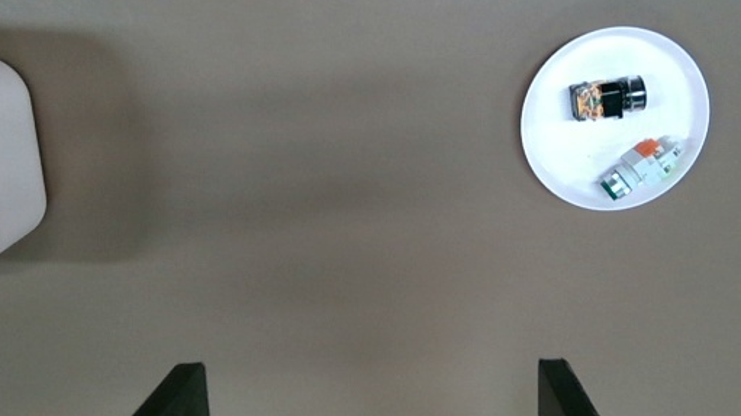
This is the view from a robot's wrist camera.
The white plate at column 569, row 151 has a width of 18.5 centimetres.
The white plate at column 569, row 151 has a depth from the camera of 57.6 centimetres.
